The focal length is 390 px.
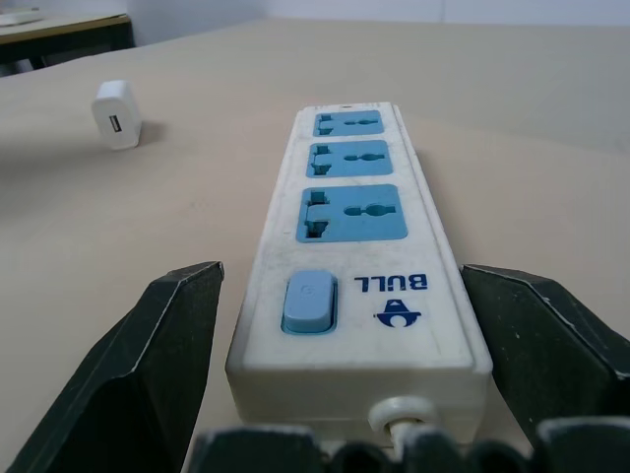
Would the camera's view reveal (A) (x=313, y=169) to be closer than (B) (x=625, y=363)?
No

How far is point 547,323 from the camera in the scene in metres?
0.07

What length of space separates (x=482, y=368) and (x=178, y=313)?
0.06 meters

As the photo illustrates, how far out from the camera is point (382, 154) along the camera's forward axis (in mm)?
162

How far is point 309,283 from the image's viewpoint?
0.09 metres

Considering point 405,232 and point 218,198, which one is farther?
point 218,198

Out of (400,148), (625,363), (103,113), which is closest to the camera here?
(625,363)

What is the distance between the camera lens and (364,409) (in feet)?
0.27

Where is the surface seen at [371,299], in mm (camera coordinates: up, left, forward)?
(-15, -15, 92)

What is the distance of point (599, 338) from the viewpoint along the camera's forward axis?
0.200ft

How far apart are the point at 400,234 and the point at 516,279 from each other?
0.04 meters

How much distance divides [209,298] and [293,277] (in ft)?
0.07

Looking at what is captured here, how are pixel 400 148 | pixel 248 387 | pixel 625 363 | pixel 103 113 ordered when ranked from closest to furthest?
pixel 625 363
pixel 248 387
pixel 400 148
pixel 103 113

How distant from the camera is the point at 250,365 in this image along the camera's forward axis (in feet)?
0.26

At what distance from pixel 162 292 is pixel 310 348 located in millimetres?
32

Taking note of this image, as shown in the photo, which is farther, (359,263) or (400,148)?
(400,148)

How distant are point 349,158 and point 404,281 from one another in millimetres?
81

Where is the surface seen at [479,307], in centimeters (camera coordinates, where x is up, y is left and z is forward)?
(-1.7, -4.0, 9.0)

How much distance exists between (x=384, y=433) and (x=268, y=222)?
69mm

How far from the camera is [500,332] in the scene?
0.266ft

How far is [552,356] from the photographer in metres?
0.07

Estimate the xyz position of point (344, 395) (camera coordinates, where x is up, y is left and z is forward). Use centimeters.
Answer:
(-3.3, -0.7, 8.1)

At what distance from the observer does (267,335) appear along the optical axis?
0.09 m
